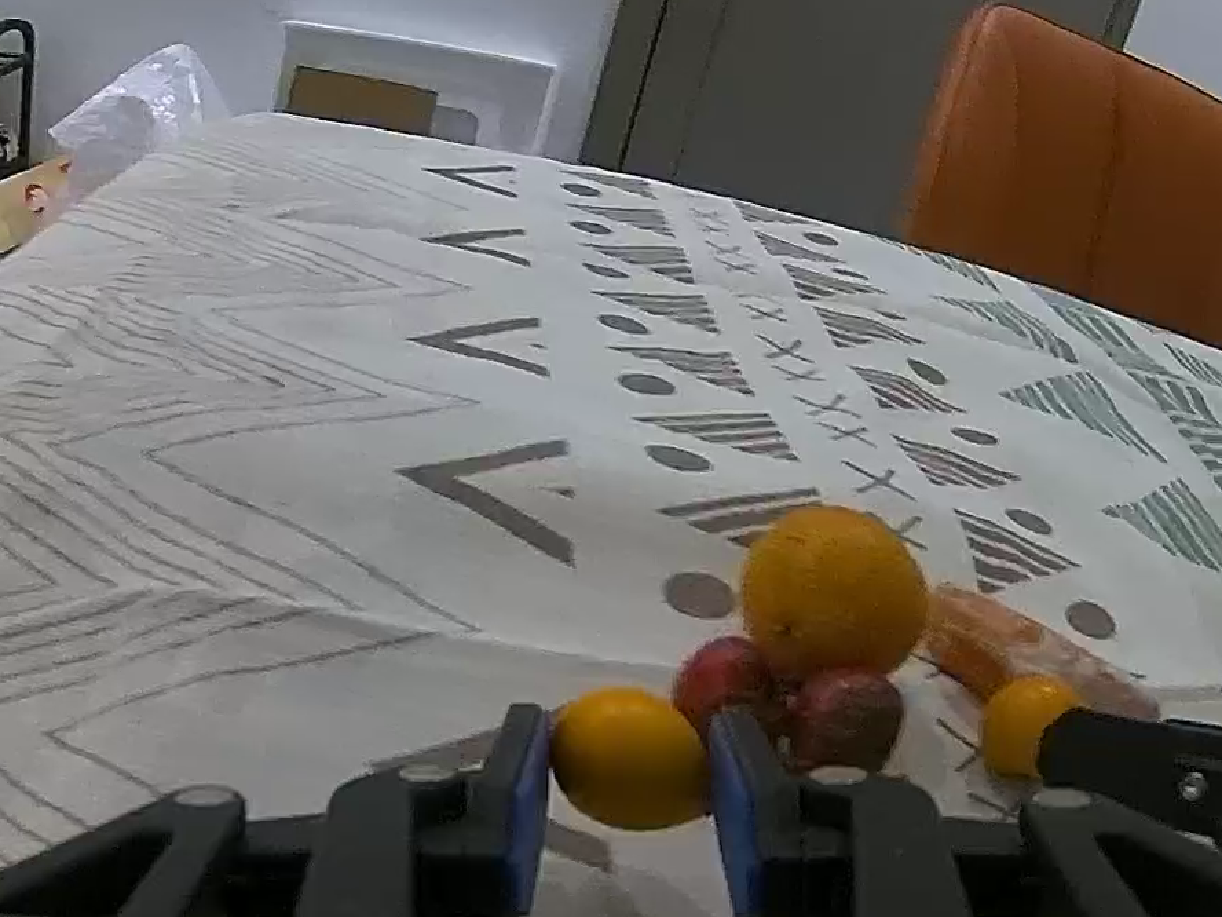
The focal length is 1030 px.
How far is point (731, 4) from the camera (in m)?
1.539
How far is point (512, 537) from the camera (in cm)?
24.0
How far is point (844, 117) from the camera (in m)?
1.652
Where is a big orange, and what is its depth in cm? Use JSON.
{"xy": [833, 595], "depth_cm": 21.1}
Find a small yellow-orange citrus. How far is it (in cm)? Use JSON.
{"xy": [633, 760], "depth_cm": 14.0}
